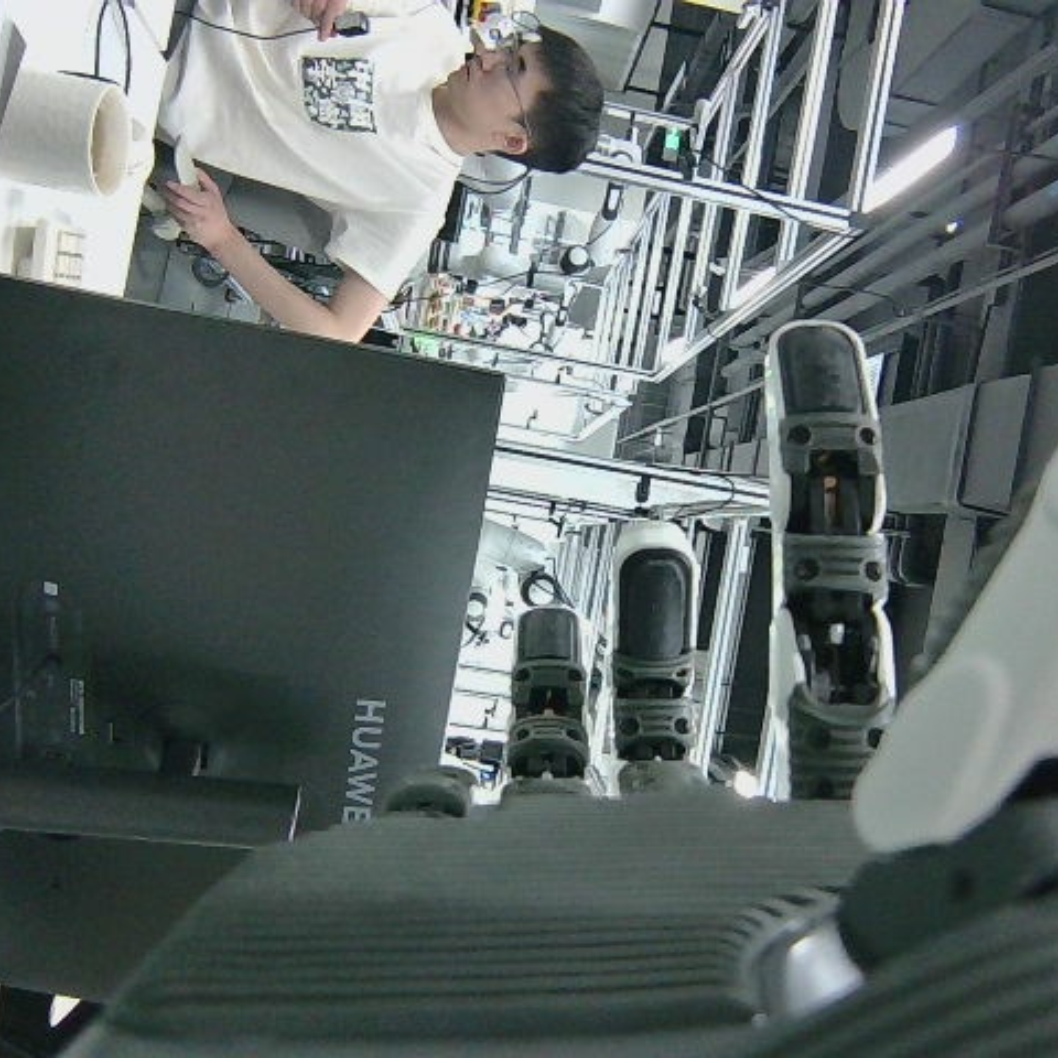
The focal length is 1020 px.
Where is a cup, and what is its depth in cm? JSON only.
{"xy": [69, 137], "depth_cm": 74.8}
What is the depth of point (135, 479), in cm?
58.7
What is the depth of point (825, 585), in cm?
17.3
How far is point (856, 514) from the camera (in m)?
0.21
